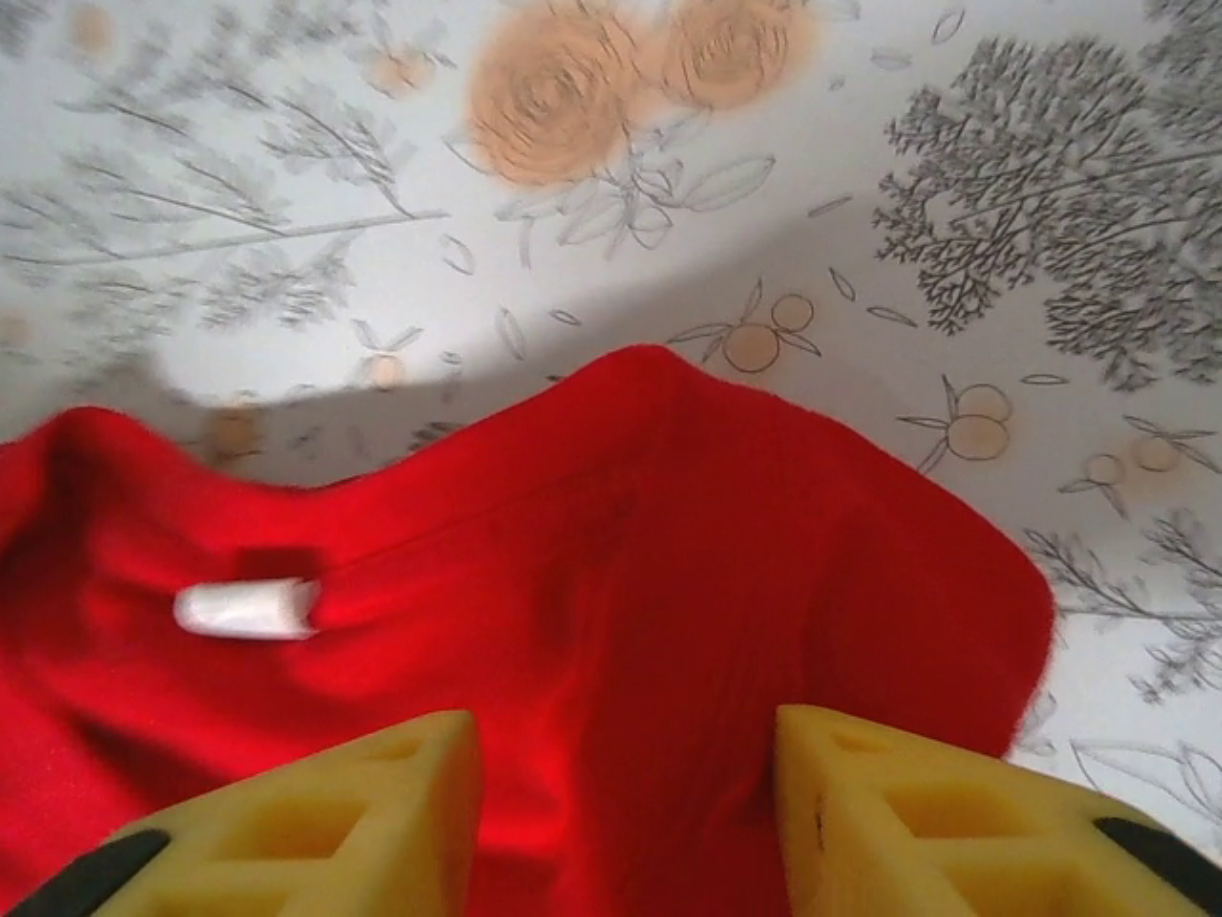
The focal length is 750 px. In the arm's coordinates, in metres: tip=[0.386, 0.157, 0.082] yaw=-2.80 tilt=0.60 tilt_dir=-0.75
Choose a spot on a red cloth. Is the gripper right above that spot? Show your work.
Red cloth: pixel (650, 554)
Spot straight below the gripper: (651, 718)
Error right in the image ≈ -0.001 m
Error up in the image ≈ 0.023 m
Image right, in the arm's axes = (cos(yaw), sin(yaw)) = (cos(-2.80), sin(-2.80)) = (-0.942, -0.335)
Image up, in the arm's axes = (-sin(yaw), cos(yaw)) = (0.335, -0.942)
Move = error right × image right + error up × image up = -0.001 × (-0.942, -0.335) + 0.023 × (0.335, -0.942) = (0.009, -0.021) m
Goal = tip + move = (0.386, 0.157) + (0.009, -0.021) = (0.395, 0.136) m
Distance to move = √(0.009² + (-0.021)²) = 0.023 m
Lined up (within 0.02 m)? 0.023 ≥ 0.02, so no
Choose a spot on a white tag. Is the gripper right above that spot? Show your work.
White tag: pixel (245, 608)
Spot straight below the gripper: (651, 718)
Error right in the image ≈ -0.079 m
Error up in the image ≈ 0.013 m
Image right, in the arm's axes = (cos(yaw), sin(yaw)) = (cos(-2.80), sin(-2.80)) = (-0.942, -0.335)
Image up, in the arm's axes = (-sin(yaw), cos(yaw)) = (0.335, -0.942)
Move = error right × image right + error up × image up = -0.079 × (-0.942, -0.335) + 0.013 × (0.335, -0.942) = (0.079, 0.014) m
Goal = tip + move = (0.386, 0.157) + (0.079, 0.014) = (0.465, 0.171) m
Distance to move = √(0.079² + 0.014²) = 0.080 m
Lined up (within 0.02 m)? 0.080 ≥ 0.02, so no
